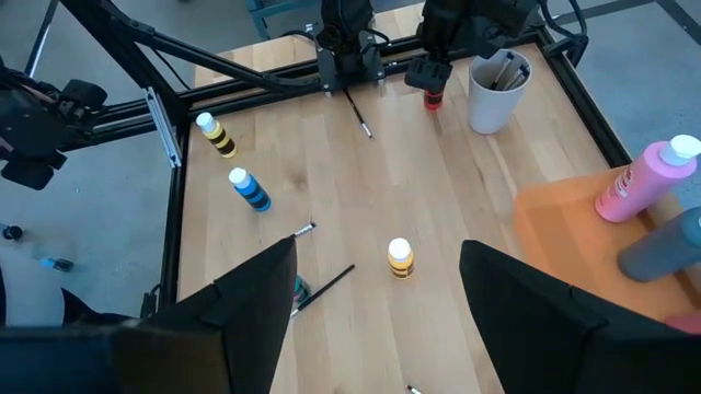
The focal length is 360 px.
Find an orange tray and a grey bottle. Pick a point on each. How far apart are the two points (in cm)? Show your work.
Orange tray: at (573, 244), depth ≈ 50.5 cm
Grey bottle: at (665, 252), depth ≈ 40.1 cm
Offset in the image plane ≈ 3.9 cm
Depth offset = 50.5 - 40.1 = 10.4 cm
Straight-line distance = √(offset in the image plane² + depth offset²) = √(3.9² + 10.4²) = 11.1 cm
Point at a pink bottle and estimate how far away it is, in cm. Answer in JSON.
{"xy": [665, 164], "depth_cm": 39.4}
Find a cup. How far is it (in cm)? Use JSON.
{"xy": [493, 103], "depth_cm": 52.8}
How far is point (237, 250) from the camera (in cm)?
58.8
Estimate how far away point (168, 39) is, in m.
0.587
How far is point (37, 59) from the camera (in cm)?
238.4
